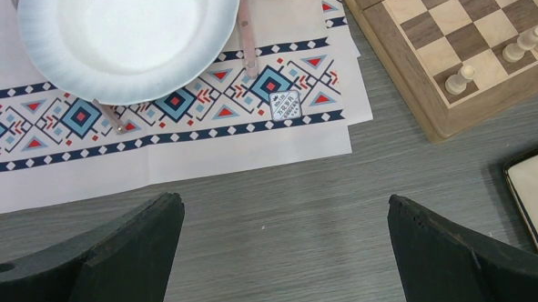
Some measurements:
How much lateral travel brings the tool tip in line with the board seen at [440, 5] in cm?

right 14.5

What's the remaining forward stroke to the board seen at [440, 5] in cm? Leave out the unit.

24.2

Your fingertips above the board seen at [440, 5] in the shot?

no

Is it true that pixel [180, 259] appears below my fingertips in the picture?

yes

